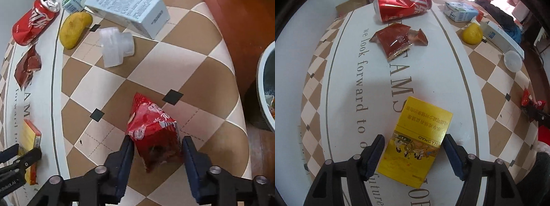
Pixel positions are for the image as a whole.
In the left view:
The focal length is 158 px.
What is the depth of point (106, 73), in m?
0.160
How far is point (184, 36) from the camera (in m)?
0.142
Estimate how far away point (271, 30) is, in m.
0.502
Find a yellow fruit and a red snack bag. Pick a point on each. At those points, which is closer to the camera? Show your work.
Yellow fruit: at (74, 29), depth ≈ 16.9 cm
Red snack bag: at (154, 131), depth ≈ 10.5 cm
Comparison: 10.5 < 16.9
Answer: red snack bag
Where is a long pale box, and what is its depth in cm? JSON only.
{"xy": [128, 10], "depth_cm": 12.8}
